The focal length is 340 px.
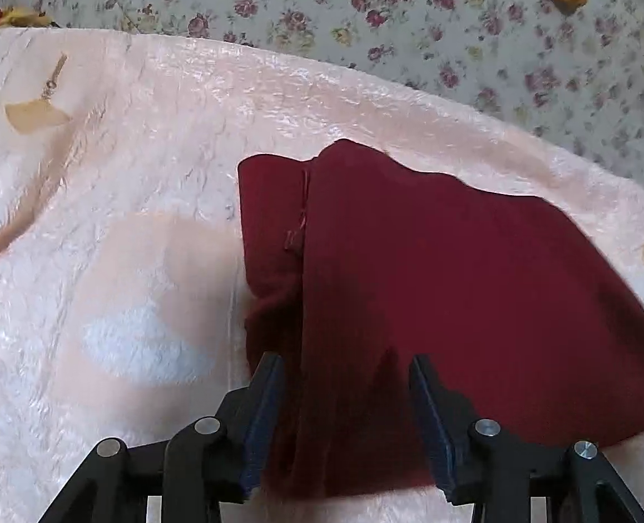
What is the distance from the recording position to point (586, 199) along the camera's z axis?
41.2 centimetres

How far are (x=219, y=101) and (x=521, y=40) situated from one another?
403 mm

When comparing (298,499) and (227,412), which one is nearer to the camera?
(227,412)

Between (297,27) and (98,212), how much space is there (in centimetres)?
28.5

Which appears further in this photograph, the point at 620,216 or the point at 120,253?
the point at 620,216

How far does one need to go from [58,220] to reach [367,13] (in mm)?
376

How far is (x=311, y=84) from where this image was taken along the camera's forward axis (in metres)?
0.318

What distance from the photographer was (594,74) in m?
0.370

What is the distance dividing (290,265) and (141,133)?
0.713 feet

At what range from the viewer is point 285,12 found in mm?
316

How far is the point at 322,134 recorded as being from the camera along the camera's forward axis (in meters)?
0.343

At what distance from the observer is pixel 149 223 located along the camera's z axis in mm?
203

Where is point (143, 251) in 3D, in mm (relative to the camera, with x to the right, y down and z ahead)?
(-108, -7, 187)

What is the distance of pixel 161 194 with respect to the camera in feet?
0.740

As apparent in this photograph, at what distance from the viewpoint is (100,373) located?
131 mm

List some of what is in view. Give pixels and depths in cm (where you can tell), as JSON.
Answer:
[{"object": "dark red garment", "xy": [460, 307]}, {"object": "pale pink blanket", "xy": [70, 195], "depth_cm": 21.9}]

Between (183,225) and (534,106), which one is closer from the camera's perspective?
(183,225)

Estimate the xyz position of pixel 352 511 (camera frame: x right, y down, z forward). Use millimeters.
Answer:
(12, 117, 129)
